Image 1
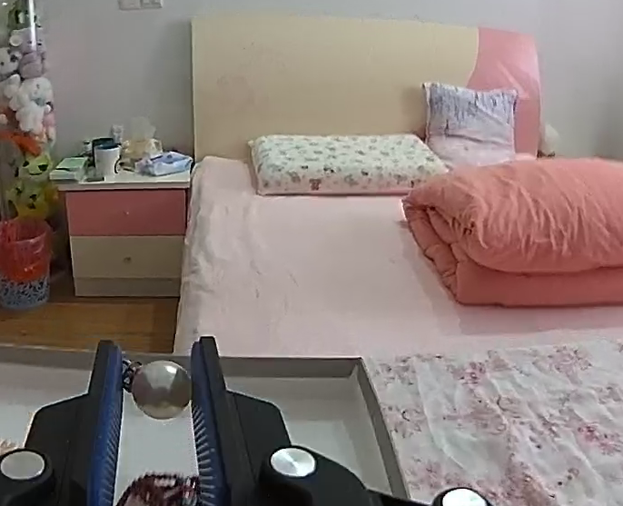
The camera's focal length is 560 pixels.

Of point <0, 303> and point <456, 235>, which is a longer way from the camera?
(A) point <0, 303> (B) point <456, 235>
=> A
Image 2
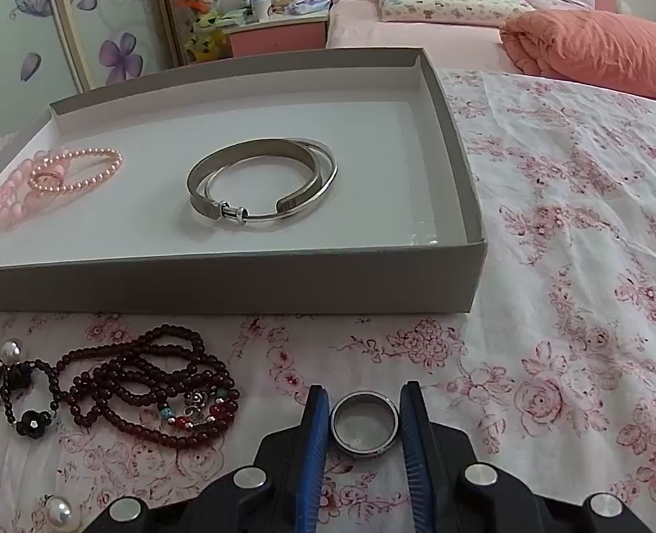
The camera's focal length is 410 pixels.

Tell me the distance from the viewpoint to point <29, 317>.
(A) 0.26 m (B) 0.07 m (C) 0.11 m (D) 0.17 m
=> D
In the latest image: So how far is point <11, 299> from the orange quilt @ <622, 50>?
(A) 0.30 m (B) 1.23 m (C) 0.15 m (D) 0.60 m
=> B
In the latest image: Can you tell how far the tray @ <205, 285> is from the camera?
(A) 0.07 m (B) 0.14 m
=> B
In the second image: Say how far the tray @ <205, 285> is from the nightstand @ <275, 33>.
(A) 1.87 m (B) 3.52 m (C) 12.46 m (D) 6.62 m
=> A
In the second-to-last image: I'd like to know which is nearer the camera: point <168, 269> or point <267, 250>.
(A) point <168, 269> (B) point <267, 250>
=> B
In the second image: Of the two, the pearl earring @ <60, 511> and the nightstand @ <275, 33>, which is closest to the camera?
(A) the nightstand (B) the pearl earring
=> B
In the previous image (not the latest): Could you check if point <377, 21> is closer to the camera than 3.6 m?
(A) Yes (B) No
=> A
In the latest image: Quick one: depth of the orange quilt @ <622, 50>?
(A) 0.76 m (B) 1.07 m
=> A
